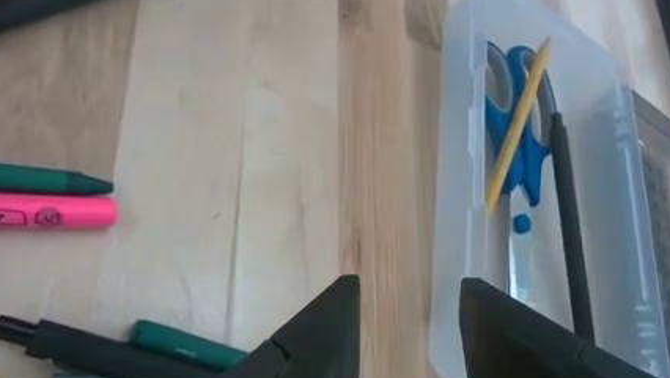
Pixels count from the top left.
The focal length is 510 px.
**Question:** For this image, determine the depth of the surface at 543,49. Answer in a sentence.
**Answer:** The depth is 29.2 cm.

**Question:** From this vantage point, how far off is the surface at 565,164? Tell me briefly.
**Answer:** About 28.2 cm.

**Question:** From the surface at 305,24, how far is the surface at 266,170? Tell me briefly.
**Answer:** Roughly 7.8 cm.

